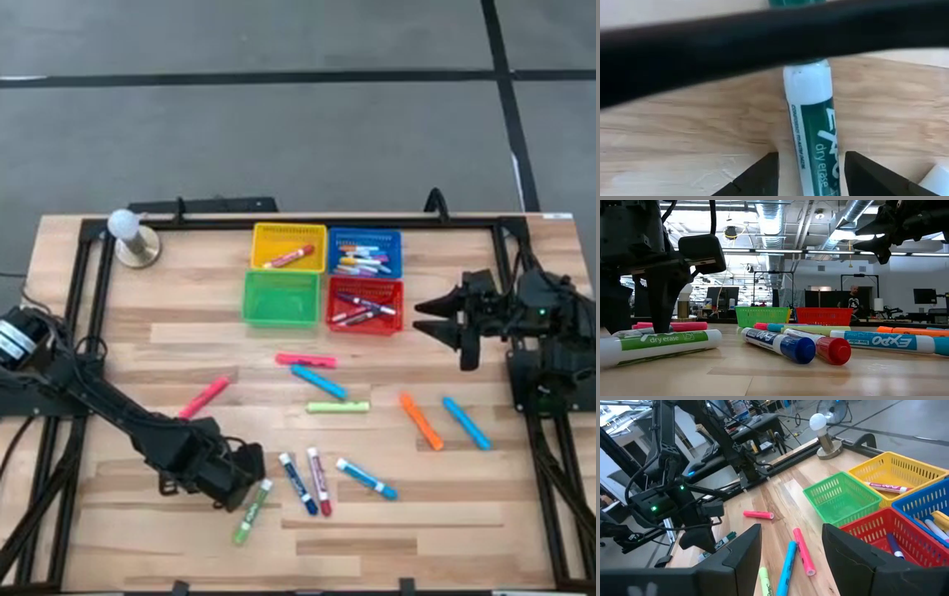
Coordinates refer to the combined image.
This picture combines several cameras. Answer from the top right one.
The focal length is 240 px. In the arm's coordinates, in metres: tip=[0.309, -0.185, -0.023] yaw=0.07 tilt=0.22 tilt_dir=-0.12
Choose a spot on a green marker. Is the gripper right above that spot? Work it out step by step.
Green marker: pixel (814, 172)
Where the gripper would land: (814, 164)
Error right in the picture ≈ -0.005 m
Error up in the picture ≈ 0.007 m (as if seen from straight overhead; perspective puts the point's pixel below the landing spot)
Picture right, in the arm's axes = (cos(yaw), sin(yaw)) = (cos(0.07), sin(0.07)) = (0.998, 0.070)
Picture up, in the arm's axes = (-sin(yaw), cos(yaw)) = (-0.070, 0.998)
Move = error right * picture right + error up * picture up = -0.005 * (0.998, 0.070) + 0.007 * (-0.070, 0.998) = (-0.005, 0.007) m
New position = tip + move = (0.309, -0.185) + (-0.005, 0.007) = (0.304, -0.178) m
Distance to move = sqrt((-0.005)^2 + 0.007^2) = 0.009 m
Lined up (within 0.02 m)? 0.009 < 0.02, so yes
